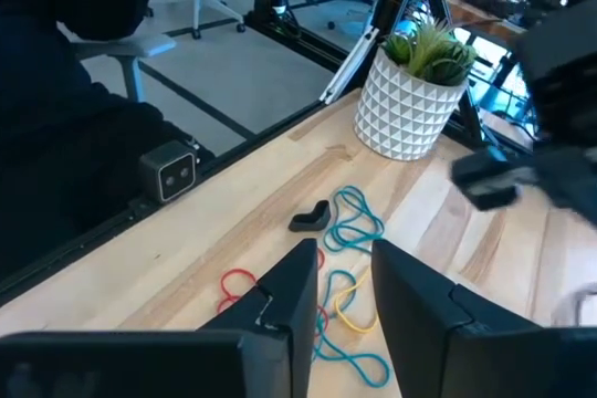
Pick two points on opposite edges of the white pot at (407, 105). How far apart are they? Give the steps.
True span: about 12.1 cm
Edge pixels: (362, 95), (444, 124)
Span in pixels = sqrt((444 - 362)^2 + (124 - 95)^2) = 87 px
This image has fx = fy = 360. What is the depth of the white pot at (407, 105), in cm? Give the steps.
Depth = focal length * true span / span in pixels = 360 * 12.1 / 87 = 50.1 cm
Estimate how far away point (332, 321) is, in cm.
32.2
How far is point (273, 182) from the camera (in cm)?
42.8
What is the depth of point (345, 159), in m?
0.497
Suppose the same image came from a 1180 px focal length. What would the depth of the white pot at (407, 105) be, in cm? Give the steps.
Depth = focal length * true span / span in pixels = 1180 * 12.1 / 87 = 164.1 cm
